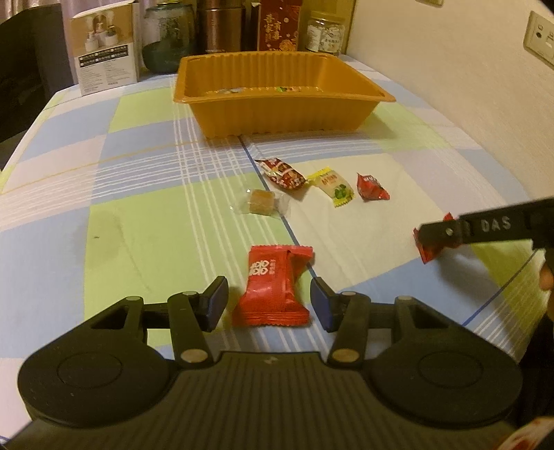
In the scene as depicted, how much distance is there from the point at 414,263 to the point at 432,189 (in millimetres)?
122

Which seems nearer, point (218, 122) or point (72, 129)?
point (218, 122)

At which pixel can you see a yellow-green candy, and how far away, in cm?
(334, 187), 23.3 cm

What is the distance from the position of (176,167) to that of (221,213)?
0.277 ft

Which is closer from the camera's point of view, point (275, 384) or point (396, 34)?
point (275, 384)

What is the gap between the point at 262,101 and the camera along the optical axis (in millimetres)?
257

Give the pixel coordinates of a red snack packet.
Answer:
[272,287]

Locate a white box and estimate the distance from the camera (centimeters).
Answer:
(107, 45), 34.1 centimeters

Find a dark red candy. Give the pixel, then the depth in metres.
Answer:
(284,172), 0.233 metres

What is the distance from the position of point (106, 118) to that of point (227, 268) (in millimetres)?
332

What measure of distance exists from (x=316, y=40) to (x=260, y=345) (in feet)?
2.222

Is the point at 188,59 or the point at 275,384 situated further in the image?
the point at 188,59

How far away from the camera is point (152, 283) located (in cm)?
17.0

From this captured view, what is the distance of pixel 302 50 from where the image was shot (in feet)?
2.033

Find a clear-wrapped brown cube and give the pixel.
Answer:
(261, 203)

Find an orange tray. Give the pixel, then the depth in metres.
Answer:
(277, 114), 0.282 metres

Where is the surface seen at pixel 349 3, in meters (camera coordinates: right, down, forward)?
(0.234, -0.640, 0.543)

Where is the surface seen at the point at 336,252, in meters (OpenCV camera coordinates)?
(0.052, 0.027, 0.200)

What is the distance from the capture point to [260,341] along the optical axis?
0.496ft

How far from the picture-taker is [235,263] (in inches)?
7.43

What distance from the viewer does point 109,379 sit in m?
0.044

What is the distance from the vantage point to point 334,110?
0.288m

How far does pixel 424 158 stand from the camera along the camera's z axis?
0.312 metres
